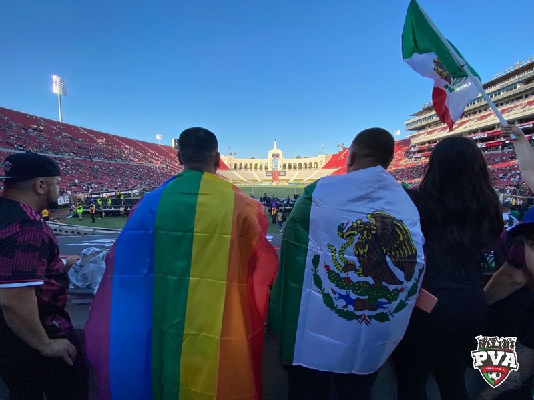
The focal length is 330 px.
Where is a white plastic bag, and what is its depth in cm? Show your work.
Pixel: (89, 269)
Opposite edges: (78, 287), (101, 249)
Apparent size = sqrt((101 - 78)^2 + (287 - 249)^2) = 44 px
Actual size ≈ 21.9 cm
Distance from the camera = focal length * actual size / apparent size = 330 * 21.9 / 44 = 164.2 cm
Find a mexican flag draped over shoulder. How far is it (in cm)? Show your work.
Pixel: (346, 273)
Opposite edges: (324, 369), (376, 167)
Apparent size = sqrt((376 - 324)^2 + (369 - 167)^2) = 209 px
Actual size ≈ 84.3 cm
Distance from the camera = focal length * actual size / apparent size = 330 * 84.3 / 209 = 133.1 cm
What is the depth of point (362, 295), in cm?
133.3
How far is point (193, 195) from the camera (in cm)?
137.0
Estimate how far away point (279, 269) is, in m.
1.419
